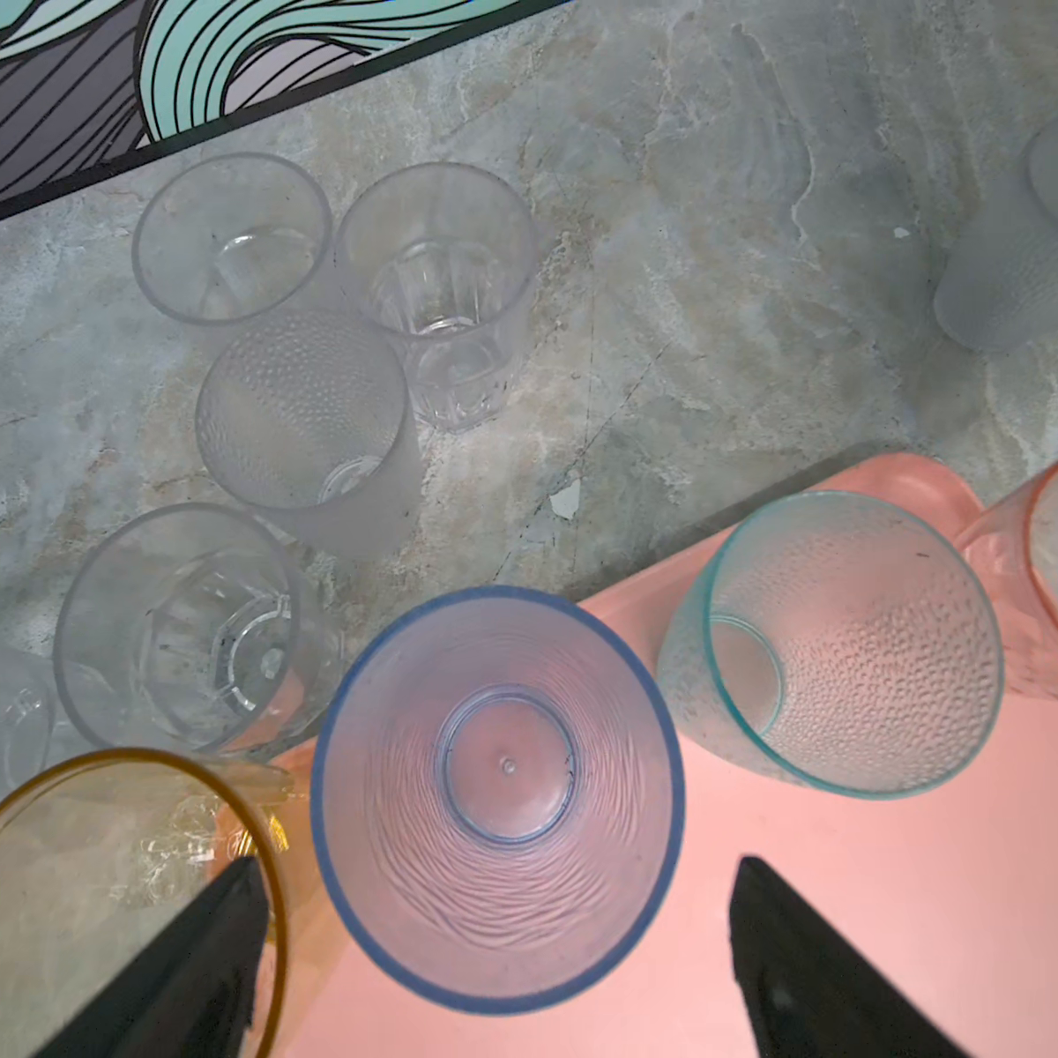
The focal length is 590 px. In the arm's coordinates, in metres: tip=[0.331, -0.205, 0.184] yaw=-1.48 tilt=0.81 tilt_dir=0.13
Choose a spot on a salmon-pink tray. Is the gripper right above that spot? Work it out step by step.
Salmon-pink tray: at (1052, 897)
Spot straight below the gripper: (507, 839)
Gap right in the picture ≈ 0.218 m
Gap up in the picture ≈ -0.036 m
Picture right, in the arm's axes = (cos(yaw), sin(yaw)) = (cos(-1.48), sin(-1.48)) = (0.091, -0.996)
Picture up, in the arm's axes = (-sin(yaw), cos(yaw)) = (0.996, 0.091)
Move = gap right · picture right + gap up · picture up = 0.218 · (0.091, -0.996) + (-0.036) · (0.996, 0.091) = (-0.016, -0.220) m
New position = tip + move = (0.331, -0.205) + (-0.016, -0.220) = (0.315, -0.425) m
Length of the move = √((-0.016)² + (-0.220)²) = 0.221 m
Lined up (within 0.02 m)? 0.221 ≥ 0.02, so no
